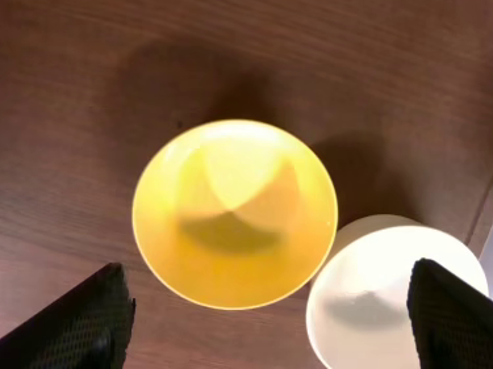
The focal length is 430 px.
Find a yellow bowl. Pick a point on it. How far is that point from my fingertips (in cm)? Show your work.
Where the fingertips would meet: at (270, 284), depth ≈ 9.5 cm
Yellow bowl: at (237, 205), depth ≈ 29.7 cm
Forward = object depth − fingertip depth = 29.7 − 9.5 = 20.2 cm
Right of the fingertips ≈ -2.5 cm
Down from the fingertips ≈ 1.6 cm
Distance = √(forward² + right² + down²) = √(20.2² + (-2.5)² + 1.6²) = 20.4 cm
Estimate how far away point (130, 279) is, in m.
0.305
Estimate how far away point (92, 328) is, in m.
0.075
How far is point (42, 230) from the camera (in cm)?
29.3
